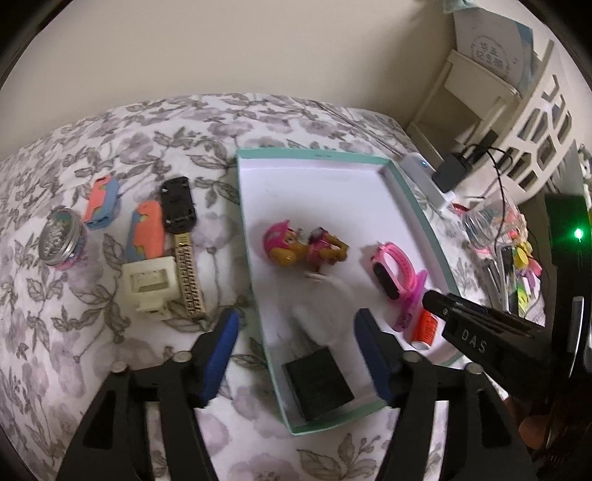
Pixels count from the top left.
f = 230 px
### Which lies at a shorter distance from the camera: the spot at (244, 403) or the spot at (163, 221)?
spot at (244, 403)

### Measure the straight-line distance from the spot at (163, 221) to the spot at (279, 261). (in cm) Digits only.
12.1

### What is the true 3D distance from the spot at (185, 340) to the spot at (121, 298)? (in cm) Digits only.
7.8

